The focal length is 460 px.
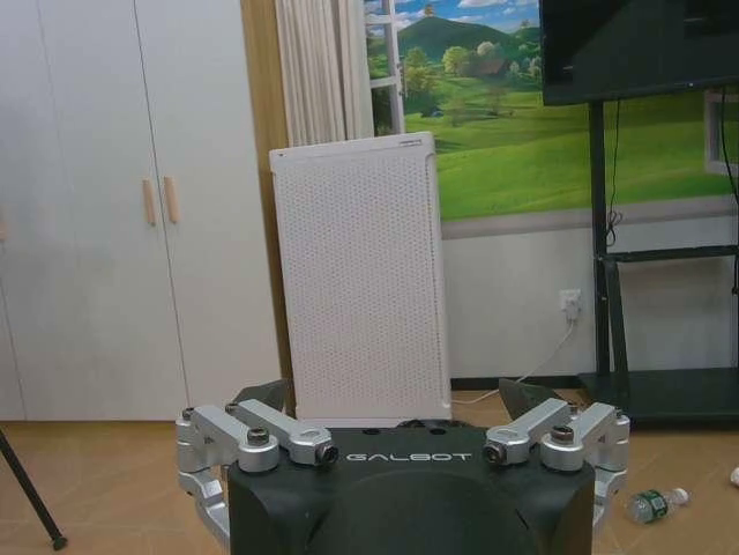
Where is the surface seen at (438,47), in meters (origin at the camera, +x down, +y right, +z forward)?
(-0.974, 0.283, 1.889)

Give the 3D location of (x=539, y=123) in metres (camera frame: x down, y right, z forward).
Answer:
(-0.647, 0.694, 1.850)

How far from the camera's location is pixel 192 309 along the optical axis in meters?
1.712

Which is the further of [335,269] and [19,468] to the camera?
[335,269]

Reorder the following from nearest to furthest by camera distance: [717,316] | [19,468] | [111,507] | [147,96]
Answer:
1. [19,468]
2. [111,507]
3. [147,96]
4. [717,316]

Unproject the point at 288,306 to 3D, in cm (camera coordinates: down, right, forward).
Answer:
(9.1, -29.3, 161.6)

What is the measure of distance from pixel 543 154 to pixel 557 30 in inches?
18.32

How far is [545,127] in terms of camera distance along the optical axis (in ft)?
6.066

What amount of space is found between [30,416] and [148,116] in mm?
1382

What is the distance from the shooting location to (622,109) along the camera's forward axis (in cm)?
178.0

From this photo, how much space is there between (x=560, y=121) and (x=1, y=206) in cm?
227.9

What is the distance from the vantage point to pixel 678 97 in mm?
1737

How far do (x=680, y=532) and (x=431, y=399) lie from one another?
74.9cm

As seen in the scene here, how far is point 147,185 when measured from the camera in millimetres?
1673

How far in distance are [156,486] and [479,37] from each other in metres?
2.059

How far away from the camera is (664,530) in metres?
1.078

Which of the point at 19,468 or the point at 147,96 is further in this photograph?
the point at 147,96

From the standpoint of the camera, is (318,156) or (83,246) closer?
(318,156)

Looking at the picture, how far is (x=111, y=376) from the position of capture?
182.0 centimetres

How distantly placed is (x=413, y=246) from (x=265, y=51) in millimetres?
960

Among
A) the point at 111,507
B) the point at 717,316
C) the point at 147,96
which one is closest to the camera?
the point at 111,507

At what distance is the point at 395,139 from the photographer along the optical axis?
57.17 inches

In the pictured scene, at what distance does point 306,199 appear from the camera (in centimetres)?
154.4
